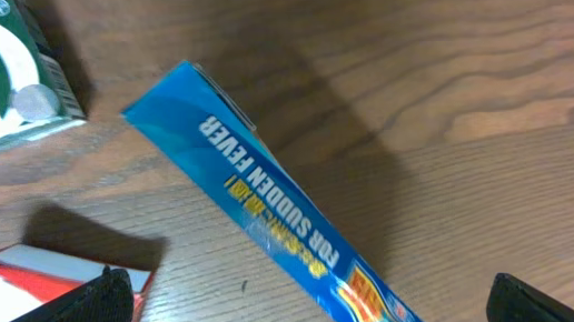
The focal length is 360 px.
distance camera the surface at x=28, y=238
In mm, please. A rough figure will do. 194 mm
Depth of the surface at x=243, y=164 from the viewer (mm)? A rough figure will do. 112 mm
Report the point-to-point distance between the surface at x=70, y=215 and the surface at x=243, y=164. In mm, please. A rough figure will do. 135 mm
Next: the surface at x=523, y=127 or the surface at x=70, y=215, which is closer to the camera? the surface at x=70, y=215
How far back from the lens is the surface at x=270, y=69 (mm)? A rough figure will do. 212 mm
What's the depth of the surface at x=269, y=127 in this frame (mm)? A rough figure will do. 213 mm
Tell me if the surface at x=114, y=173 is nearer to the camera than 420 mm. yes
